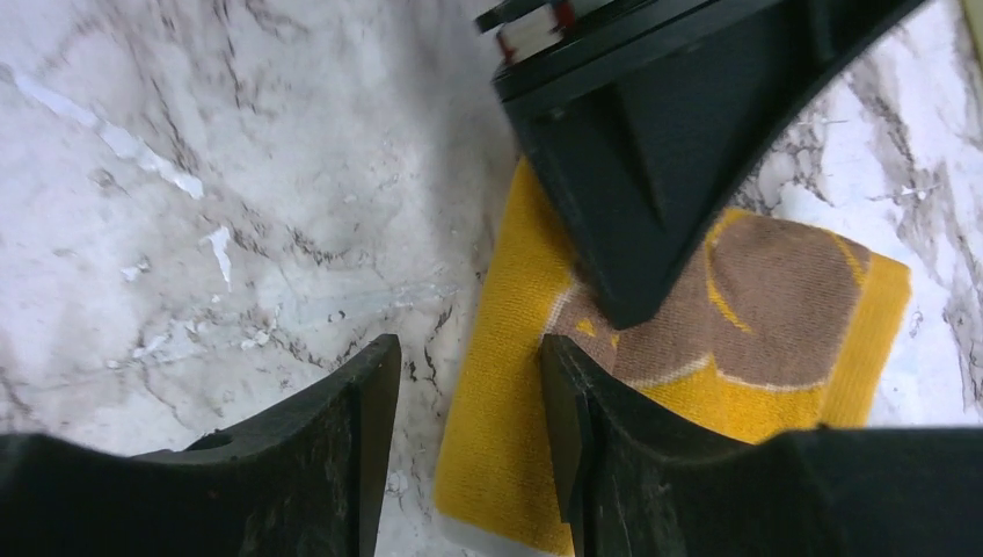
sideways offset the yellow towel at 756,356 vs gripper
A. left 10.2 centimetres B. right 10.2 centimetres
B
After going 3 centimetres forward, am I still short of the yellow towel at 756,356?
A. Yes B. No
B
